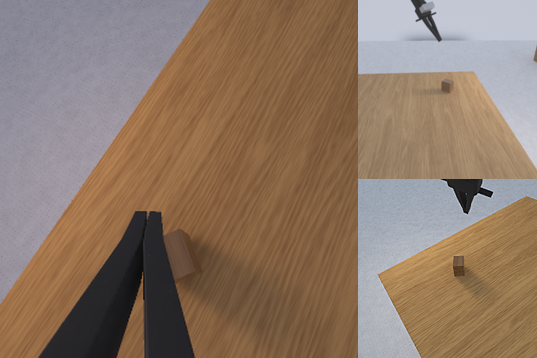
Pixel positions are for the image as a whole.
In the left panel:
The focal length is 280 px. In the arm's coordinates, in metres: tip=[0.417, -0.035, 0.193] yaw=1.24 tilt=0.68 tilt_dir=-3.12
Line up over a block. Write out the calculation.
Block: pixel (182, 255)
Going straight down, the gripper lands at: (215, 262)
Error right in the image ≈ -0.031 m
Error up in the image ≈ 0.005 m
Image right, in the arm's axes = (cos(yaw), sin(yaw)) = (cos(1.24), sin(1.24)) = (0.325, 0.946)
Image up, in the arm's axes = (-sin(yaw), cos(yaw)) = (-0.946, 0.325)
Move = error right × image right + error up × image up = -0.031 × (0.325, 0.946) + 0.005 × (-0.946, 0.325) = (-0.015, -0.028) m
New position = tip + move = (0.417, -0.035) + (-0.015, -0.028) = (0.402, -0.063) m
Length of the move = √((-0.015)² + (-0.028)²) = 0.032 m
Lined up already (within 0.02 m)? 0.032 ≥ 0.02, so no
